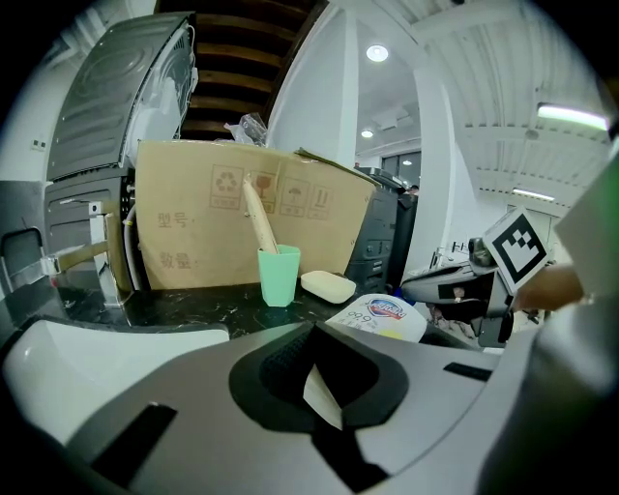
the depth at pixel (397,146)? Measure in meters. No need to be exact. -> around 4.55m
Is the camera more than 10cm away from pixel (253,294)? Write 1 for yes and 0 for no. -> 1
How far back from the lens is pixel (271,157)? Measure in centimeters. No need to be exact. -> around 22cm
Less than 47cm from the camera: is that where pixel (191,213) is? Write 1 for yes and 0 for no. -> 1
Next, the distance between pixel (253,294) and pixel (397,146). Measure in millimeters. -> around 6844mm
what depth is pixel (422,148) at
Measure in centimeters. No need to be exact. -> around 89cm
